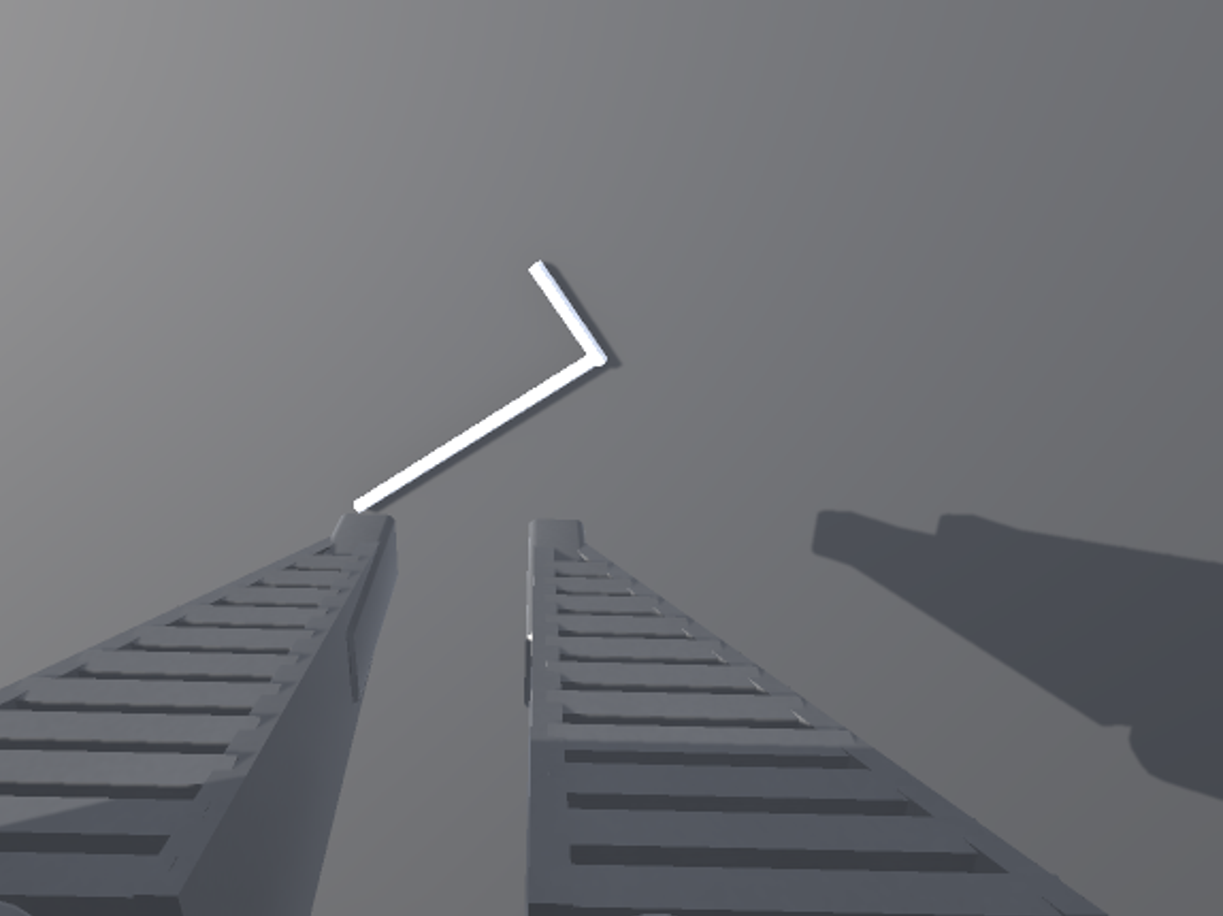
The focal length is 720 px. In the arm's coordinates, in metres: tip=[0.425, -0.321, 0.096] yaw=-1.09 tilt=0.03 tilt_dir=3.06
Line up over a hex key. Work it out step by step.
Hex key: at (512, 407)
Going straight down, the gripper lands at: (494, 396)
Gap right in the picture: about 0.004 m
Gap up in the picture: about -0.002 m
Picture right, in the arm's axes = (cos(yaw), sin(yaw)) = (cos(-1.09), sin(-1.09)) = (0.462, -0.887)
Picture up, in the arm's axes = (-sin(yaw), cos(yaw)) = (0.887, 0.462)
Move = gap right * picture right + gap up * picture up = 0.004 * (0.462, -0.887) + (-0.002) * (0.887, 0.462) = (0.000, -0.004) m
Goal = tip + move = (0.425, -0.321) + (0.000, -0.004) = (0.425, -0.325) m
Distance to move = sqrt(0.000^2 + (-0.004)^2) = 0.004 m
Lined up before moving (within 0.02 m)? 0.004 < 0.02, so yes
